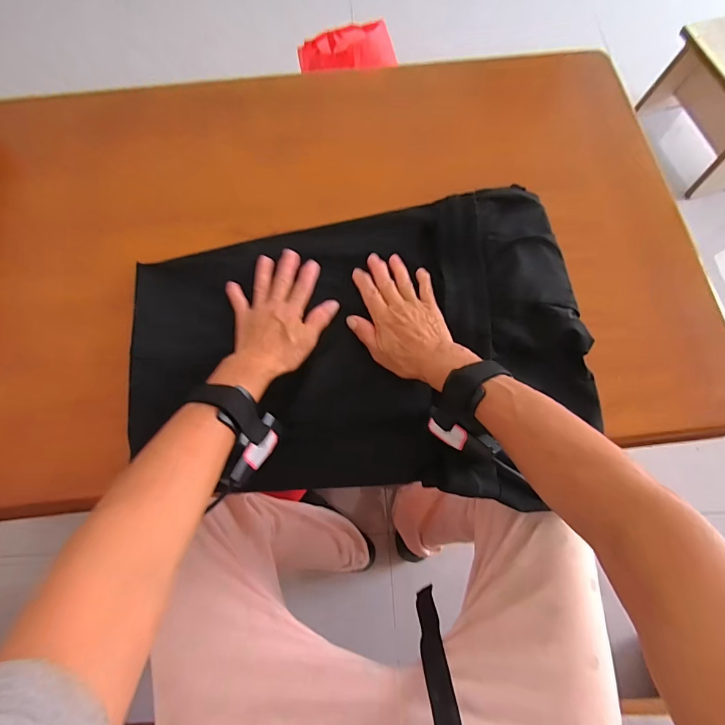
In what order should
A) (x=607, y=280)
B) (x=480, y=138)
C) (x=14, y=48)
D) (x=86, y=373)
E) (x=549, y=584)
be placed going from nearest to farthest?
1. (x=549, y=584)
2. (x=607, y=280)
3. (x=480, y=138)
4. (x=86, y=373)
5. (x=14, y=48)

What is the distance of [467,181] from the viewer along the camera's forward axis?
52.1cm

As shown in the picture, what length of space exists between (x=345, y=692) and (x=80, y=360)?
1.745ft

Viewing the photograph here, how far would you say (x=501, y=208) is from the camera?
0.430 m

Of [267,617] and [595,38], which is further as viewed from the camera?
[595,38]

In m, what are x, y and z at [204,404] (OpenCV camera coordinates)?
(-0.127, 0.034, 0.308)

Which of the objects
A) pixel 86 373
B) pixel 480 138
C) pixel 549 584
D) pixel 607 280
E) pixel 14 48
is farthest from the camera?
pixel 14 48

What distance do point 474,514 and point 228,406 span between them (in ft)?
1.153

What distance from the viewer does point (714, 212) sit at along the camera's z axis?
1049 millimetres

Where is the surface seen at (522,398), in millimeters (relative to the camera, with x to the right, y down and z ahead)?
(121, 27, 289)

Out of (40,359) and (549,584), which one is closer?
(549,584)

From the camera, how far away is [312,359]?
0.406 meters

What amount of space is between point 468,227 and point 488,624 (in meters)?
0.406

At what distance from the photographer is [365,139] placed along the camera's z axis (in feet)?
1.706

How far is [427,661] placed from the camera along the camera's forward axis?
36.0 cm

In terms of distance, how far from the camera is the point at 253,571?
46.5 centimetres

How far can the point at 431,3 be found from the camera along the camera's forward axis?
1.211m

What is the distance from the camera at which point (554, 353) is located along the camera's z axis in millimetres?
387

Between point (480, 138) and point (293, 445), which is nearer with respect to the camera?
point (293, 445)

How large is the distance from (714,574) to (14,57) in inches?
79.71

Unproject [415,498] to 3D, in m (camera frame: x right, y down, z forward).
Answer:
(0.092, 0.237, 0.669)

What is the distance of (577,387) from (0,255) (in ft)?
2.273

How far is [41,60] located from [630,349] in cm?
189.1
